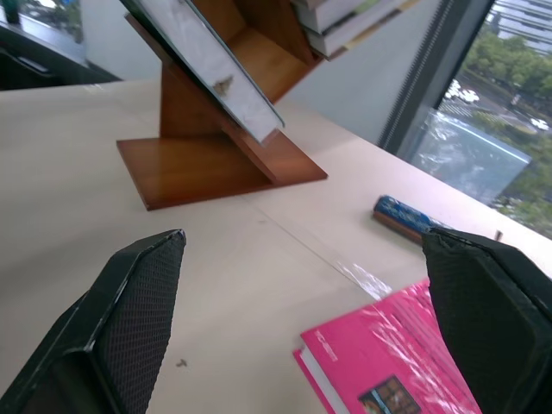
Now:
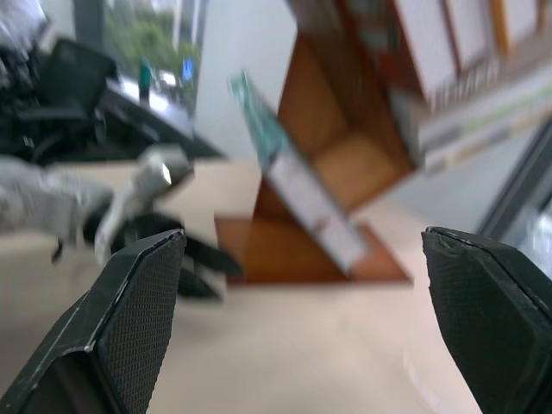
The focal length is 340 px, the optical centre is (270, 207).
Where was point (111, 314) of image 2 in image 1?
on the gripper
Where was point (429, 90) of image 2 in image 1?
out of view
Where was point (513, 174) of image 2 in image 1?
[415, 69]
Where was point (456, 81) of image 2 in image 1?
out of view
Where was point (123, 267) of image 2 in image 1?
on the gripper
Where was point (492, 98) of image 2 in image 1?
out of view
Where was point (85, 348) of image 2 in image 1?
on the gripper
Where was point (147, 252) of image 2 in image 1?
on the gripper
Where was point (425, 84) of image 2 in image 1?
out of view
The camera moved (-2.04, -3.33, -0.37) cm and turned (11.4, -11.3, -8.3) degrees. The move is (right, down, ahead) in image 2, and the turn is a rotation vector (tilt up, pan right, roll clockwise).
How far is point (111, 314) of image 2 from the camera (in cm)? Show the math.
Match in image 1: it moves with the camera, so can't triangulate
Estimated depth ≈ 6.2 cm
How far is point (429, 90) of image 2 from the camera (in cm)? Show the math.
Match in image 1: out of view, so can't triangulate
Estimated depth ≈ 26.3 cm
